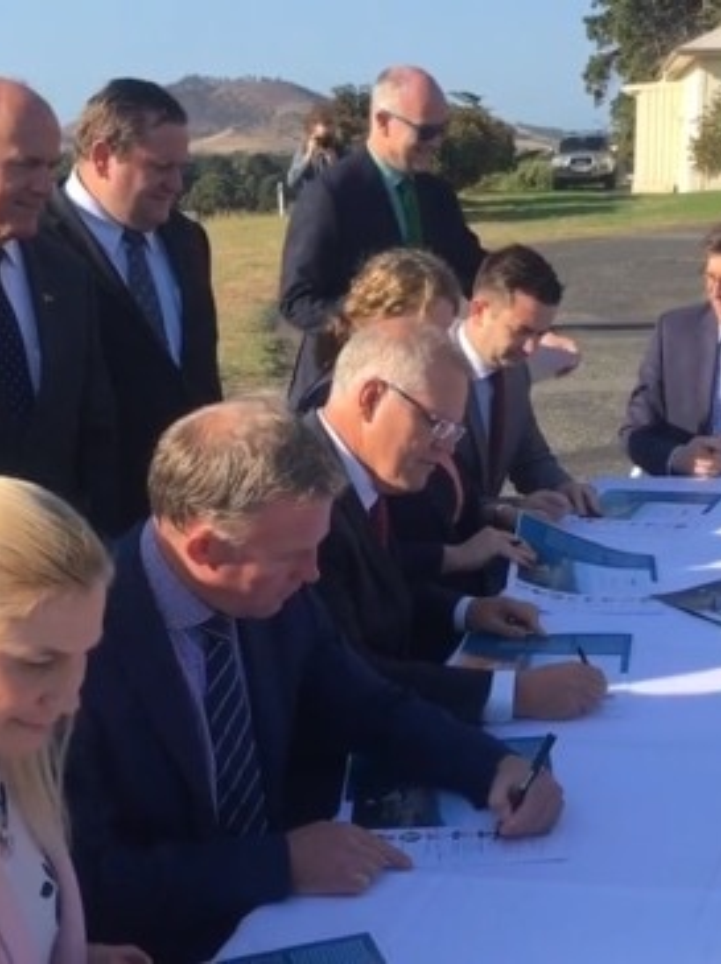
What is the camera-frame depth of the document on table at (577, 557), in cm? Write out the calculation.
Edges: (514, 533), (657, 581)
Actual size parallel to the image plane ≈ 33.3 cm
Size in pixels = sqrt((657 - 514)^2 + (581 - 533)^2) = 151 px
Focal length ≈ 1550 px
Depth = focal length * actual size / size in pixels = 1550 * 33.3 / 151 = 341.8 cm
